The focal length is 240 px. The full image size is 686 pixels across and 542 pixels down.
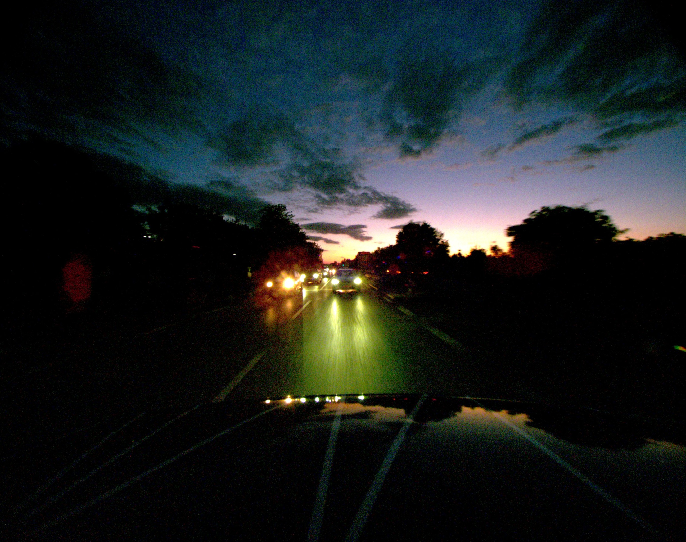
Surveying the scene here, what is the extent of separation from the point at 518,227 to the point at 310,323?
24717mm

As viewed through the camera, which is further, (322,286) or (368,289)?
(322,286)

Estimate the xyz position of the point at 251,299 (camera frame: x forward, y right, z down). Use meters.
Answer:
(13.94, -5.39, 1.51)

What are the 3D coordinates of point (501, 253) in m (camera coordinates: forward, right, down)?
(30.42, 19.91, -2.56)

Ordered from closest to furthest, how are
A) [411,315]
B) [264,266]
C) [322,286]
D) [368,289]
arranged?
[411,315] → [368,289] → [322,286] → [264,266]

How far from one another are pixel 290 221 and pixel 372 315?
161 ft

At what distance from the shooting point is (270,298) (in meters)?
14.0

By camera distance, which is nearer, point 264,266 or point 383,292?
point 383,292

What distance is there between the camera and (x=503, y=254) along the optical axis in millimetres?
29979

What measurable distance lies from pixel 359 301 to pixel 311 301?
2.43 meters

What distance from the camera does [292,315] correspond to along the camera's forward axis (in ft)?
28.5

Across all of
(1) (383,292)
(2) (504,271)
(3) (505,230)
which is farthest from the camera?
(2) (504,271)

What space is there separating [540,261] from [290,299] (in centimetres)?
2398

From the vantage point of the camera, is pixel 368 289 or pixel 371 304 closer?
pixel 371 304

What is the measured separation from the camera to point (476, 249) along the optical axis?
5290 cm

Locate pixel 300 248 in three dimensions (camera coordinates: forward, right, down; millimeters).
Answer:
(58148, -10500, -6171)

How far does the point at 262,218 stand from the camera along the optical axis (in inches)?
2093

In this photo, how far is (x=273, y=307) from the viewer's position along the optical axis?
10527 mm

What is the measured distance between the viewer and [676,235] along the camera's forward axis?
194 feet

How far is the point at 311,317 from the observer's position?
8158mm

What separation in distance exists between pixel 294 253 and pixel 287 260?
244 centimetres

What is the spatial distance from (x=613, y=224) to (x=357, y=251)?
38.2 meters

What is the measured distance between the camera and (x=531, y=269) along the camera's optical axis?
2405 centimetres
